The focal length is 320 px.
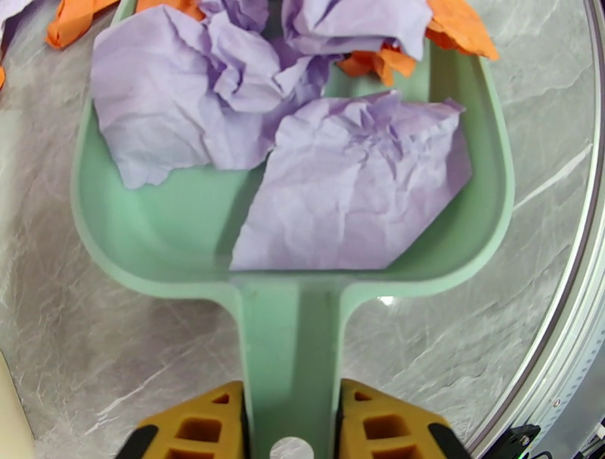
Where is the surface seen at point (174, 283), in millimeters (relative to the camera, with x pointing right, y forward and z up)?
(-30, 74, -12)

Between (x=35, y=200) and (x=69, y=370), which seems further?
(x=69, y=370)

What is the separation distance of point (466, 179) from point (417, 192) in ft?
0.062

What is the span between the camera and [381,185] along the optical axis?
9.3cm

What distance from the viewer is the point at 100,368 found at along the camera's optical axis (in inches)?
5.63

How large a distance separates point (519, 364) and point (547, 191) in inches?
4.99

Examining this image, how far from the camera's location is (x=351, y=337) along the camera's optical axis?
0.487ft

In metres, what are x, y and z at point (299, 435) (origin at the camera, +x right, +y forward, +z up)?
(0.001, 0.070, -0.052)

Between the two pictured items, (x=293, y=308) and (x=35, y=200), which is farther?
(x=35, y=200)

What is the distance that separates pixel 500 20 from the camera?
113mm

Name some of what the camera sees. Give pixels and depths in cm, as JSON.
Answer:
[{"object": "mint-green dustpan", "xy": [181, 241], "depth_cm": 10.6}]

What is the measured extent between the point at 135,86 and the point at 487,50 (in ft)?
0.346

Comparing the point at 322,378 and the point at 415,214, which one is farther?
the point at 415,214

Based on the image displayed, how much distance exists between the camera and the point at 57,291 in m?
0.130

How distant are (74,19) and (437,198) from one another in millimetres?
167

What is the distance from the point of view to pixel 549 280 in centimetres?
15.6

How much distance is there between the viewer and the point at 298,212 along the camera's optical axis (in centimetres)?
9.6

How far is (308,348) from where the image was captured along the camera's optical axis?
0.072 m
